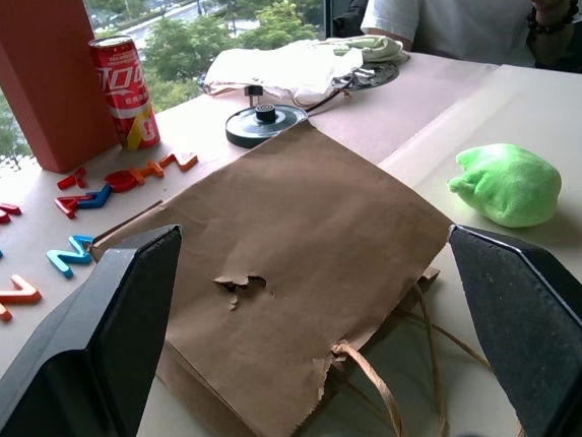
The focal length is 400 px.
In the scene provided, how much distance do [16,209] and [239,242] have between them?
0.335m

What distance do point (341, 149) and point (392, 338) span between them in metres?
0.143

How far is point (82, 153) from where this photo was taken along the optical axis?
525mm

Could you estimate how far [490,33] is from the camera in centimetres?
89.6

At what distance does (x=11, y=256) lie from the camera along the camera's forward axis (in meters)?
0.376

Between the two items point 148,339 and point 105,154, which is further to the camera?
point 105,154

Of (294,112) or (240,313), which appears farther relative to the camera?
(294,112)

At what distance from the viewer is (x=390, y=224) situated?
271 millimetres

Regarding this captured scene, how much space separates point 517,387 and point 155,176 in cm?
47.3

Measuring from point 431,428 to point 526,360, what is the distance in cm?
18.2

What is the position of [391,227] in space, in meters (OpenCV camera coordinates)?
(0.067, 0.006, 0.270)

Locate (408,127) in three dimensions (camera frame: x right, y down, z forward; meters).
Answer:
(0.159, -0.123, 0.542)

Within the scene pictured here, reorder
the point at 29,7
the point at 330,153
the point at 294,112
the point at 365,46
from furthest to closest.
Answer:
1. the point at 365,46
2. the point at 294,112
3. the point at 29,7
4. the point at 330,153

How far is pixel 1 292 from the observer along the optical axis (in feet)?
1.062

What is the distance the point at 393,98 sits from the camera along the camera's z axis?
62.8 cm

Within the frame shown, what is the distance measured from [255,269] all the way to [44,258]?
0.254 meters

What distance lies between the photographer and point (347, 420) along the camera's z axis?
0.749ft

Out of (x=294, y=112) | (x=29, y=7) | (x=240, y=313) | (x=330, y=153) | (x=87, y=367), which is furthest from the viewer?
(x=294, y=112)

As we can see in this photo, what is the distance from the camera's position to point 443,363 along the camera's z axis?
0.258 metres

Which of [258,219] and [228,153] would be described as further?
[228,153]

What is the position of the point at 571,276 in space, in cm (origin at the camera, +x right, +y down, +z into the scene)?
(5.0, 1.1, 7.2)

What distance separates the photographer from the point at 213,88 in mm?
686

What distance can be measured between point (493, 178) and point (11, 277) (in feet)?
1.410
